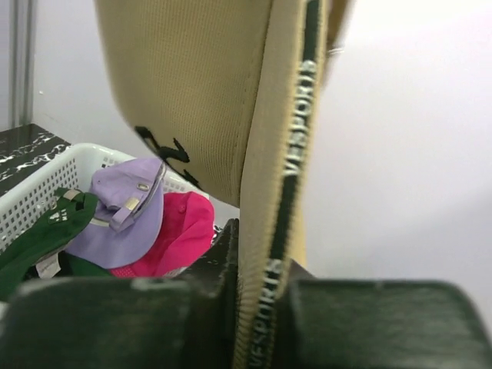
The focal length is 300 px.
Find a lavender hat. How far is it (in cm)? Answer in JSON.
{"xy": [124, 228], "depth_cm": 47.8}
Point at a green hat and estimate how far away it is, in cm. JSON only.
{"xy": [69, 215], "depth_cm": 43.7}
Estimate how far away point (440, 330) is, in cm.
3.0
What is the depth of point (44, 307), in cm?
3.2
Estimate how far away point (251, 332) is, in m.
0.066
